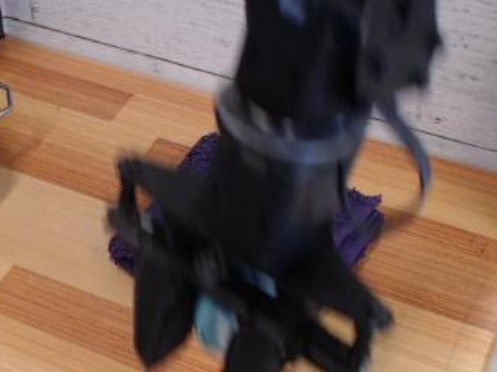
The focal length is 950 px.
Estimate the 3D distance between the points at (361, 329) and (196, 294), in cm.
7.2
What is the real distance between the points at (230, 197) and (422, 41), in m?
0.07
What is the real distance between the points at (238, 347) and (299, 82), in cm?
9.2
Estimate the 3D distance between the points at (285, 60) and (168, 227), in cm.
8.0
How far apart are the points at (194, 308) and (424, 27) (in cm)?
13.5
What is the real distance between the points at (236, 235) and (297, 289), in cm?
2.4
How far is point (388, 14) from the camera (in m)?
0.23
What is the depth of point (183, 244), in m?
0.31
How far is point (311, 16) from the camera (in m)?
0.24
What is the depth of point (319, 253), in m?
0.29
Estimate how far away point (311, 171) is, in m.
0.27
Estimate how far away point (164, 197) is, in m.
0.30
